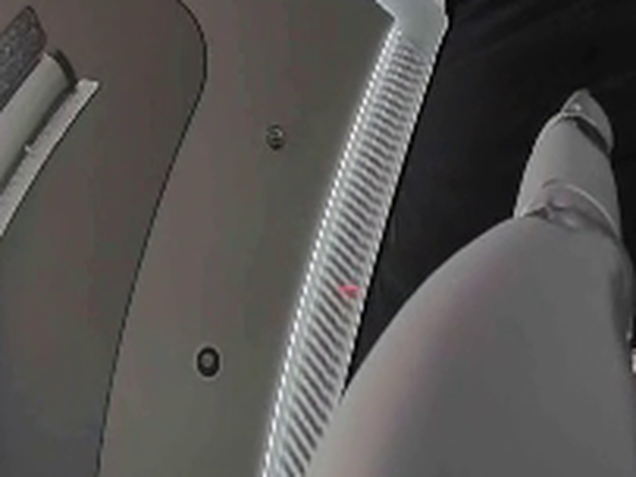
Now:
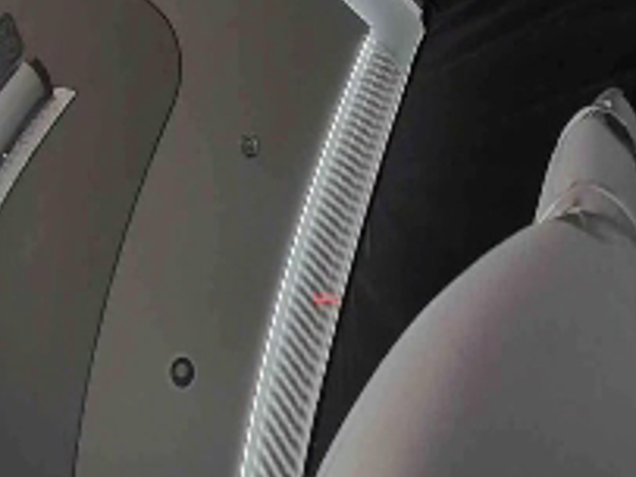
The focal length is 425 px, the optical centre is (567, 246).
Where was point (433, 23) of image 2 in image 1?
[458, 15]
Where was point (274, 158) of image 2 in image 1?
[299, 151]
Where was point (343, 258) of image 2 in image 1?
[368, 250]
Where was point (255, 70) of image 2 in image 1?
[279, 63]
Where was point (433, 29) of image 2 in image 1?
[458, 21]
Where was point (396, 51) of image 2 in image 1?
[420, 43]
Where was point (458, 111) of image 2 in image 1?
[484, 103]
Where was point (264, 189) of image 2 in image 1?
[289, 182]
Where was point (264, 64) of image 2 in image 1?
[289, 57]
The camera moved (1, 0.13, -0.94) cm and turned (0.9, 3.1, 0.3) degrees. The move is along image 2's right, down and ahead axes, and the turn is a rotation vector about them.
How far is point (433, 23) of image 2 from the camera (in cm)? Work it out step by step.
In image 1: (458, 15)
Lens distortion: too large to triangulate
Depth ≈ 172.3 cm
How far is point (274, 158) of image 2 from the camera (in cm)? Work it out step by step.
In image 1: (299, 151)
Lens distortion: too large to triangulate
Depth ≈ 129.9 cm
